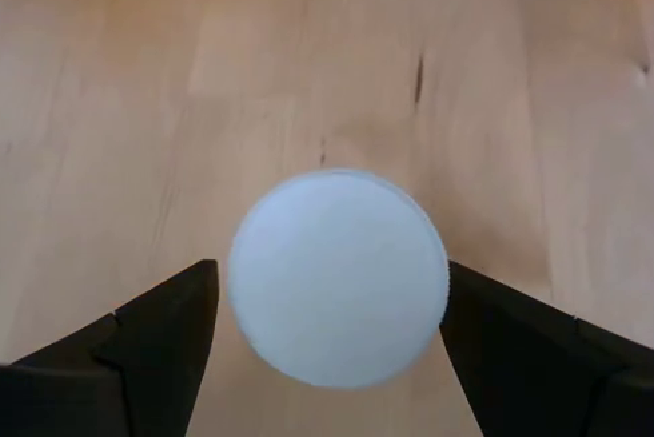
The white cap located at (338, 283) sits 8 cm from the camera.
The real-world width of the white cap located at (338, 283) is close to 4 cm.
